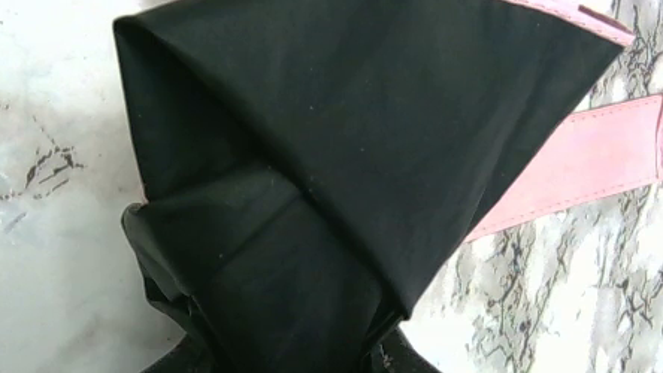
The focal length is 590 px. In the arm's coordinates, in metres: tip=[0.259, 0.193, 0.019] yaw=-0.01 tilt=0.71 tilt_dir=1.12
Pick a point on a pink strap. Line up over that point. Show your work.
Pink strap: pixel (623, 146)
Spot straight below the gripper: (285, 298)
Error right in the picture ~ 0.118 m
Error up in the picture ~ 0.038 m
Picture right, in the arm's axes = (cos(yaw), sin(yaw)) = (cos(-0.01), sin(-0.01)) = (1.000, -0.010)
Picture up, in the arm's axes = (-sin(yaw), cos(yaw)) = (0.010, 1.000)
Move = error right * picture right + error up * picture up = 0.118 * (1.000, -0.010) + 0.038 * (0.010, 1.000) = (0.118, 0.037) m
New position = tip + move = (0.259, 0.193) + (0.118, 0.037) = (0.377, 0.230) m
Distance to move = sqrt(0.118**2 + 0.037**2) = 0.124 m
Already lined up (within 0.02 m)? 0.124 >= 0.02, so no
